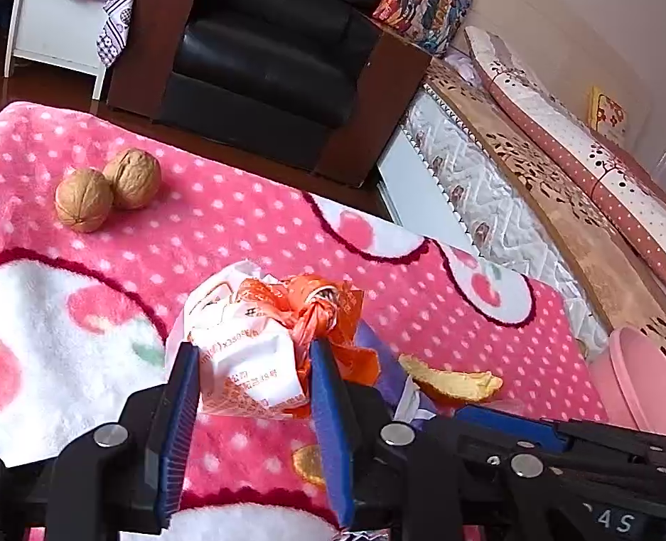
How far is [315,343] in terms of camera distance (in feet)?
0.40

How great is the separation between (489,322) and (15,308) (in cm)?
32.5

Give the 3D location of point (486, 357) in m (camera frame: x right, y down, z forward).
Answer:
(0.115, 0.064, 0.308)

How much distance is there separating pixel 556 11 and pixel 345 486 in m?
2.35

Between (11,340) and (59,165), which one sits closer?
(11,340)

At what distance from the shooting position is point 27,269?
16.8 centimetres

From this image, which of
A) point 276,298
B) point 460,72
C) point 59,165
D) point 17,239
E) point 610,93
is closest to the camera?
point 276,298

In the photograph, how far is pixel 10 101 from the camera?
999 mm

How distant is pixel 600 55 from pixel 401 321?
241.4 centimetres

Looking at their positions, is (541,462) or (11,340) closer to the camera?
(541,462)

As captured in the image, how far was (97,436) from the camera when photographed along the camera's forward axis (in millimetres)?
71

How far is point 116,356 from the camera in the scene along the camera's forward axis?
0.17m

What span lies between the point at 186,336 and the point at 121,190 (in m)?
0.13

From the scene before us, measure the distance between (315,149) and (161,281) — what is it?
48.29 inches

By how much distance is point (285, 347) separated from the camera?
118 millimetres

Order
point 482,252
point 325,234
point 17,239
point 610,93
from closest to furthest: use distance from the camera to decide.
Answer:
point 17,239
point 325,234
point 482,252
point 610,93

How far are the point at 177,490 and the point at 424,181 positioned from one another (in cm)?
120.2

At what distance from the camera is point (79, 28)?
101.6cm

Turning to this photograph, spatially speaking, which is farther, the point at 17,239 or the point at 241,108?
the point at 241,108

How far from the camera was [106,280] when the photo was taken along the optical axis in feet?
0.64

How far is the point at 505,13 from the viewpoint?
1.66 m

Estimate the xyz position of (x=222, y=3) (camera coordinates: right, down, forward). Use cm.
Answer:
(-36.7, -96.5, 133.3)

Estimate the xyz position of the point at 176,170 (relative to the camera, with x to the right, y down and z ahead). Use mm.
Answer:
(-102, -66, 269)
